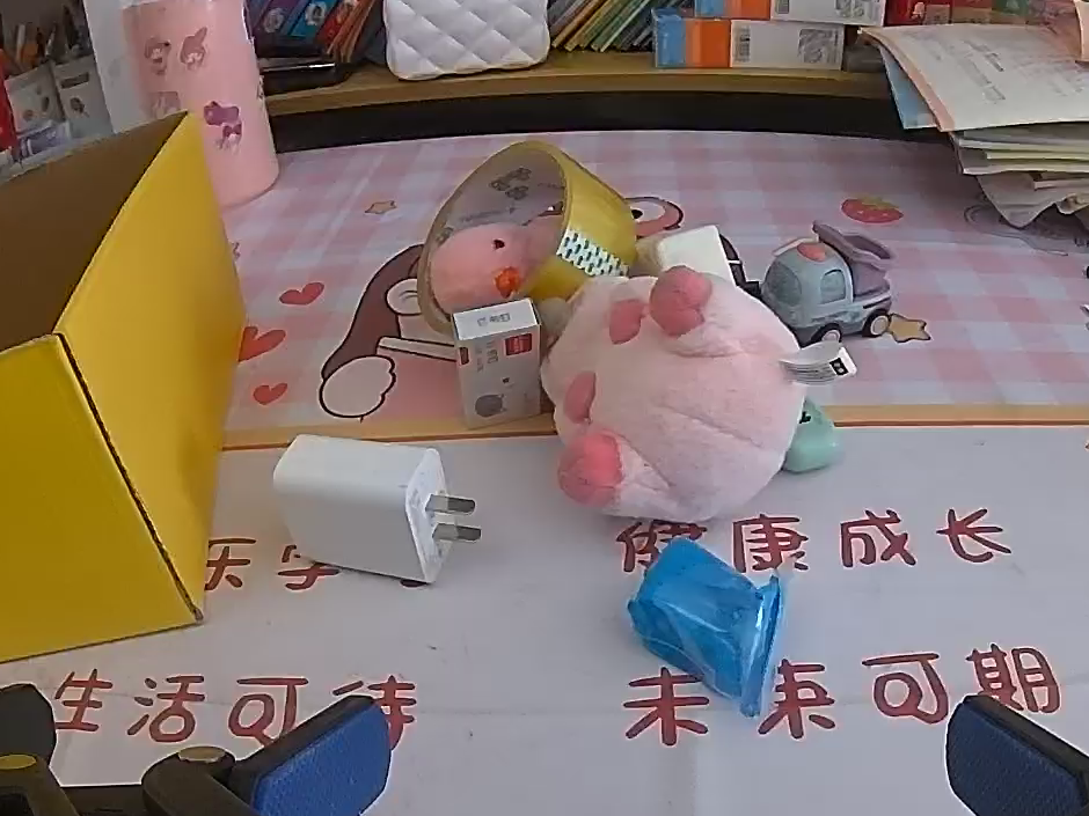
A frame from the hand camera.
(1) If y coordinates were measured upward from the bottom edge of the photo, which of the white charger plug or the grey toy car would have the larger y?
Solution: the grey toy car
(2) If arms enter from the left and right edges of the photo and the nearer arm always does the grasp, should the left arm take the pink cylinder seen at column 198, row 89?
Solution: yes
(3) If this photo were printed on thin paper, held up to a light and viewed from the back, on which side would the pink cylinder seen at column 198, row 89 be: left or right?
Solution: right
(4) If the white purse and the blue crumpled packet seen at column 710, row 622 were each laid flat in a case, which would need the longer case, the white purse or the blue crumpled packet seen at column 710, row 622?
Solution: the white purse
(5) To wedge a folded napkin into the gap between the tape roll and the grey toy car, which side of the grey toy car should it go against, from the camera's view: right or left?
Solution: left
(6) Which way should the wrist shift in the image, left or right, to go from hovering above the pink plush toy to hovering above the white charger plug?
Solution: left
